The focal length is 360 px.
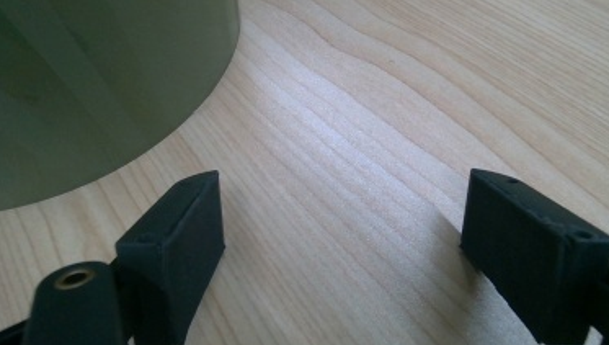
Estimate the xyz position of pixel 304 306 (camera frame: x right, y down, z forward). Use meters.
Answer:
(0.000, 0.036, 0.096)

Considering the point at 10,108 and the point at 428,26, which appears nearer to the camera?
the point at 10,108

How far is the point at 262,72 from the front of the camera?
0.138 meters

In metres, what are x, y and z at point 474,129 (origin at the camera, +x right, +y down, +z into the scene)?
(0.059, -0.015, 0.122)

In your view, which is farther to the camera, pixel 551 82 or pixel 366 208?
pixel 551 82

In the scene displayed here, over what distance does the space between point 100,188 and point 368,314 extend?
91 mm

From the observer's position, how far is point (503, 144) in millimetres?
118

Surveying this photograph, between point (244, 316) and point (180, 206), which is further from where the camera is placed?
point (244, 316)

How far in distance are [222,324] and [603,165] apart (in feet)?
0.421

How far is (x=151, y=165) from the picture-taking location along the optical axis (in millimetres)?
119

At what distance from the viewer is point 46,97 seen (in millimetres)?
86

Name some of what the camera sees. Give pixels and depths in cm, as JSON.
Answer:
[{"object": "bucket wall", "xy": [90, 69], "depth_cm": 8.8}]

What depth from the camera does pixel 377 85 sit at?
133mm

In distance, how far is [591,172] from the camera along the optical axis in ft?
0.369

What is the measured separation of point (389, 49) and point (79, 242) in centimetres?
12.8

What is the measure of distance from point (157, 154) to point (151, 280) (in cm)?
6.8

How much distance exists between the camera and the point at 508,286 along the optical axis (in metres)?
0.072

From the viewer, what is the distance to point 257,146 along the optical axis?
121mm
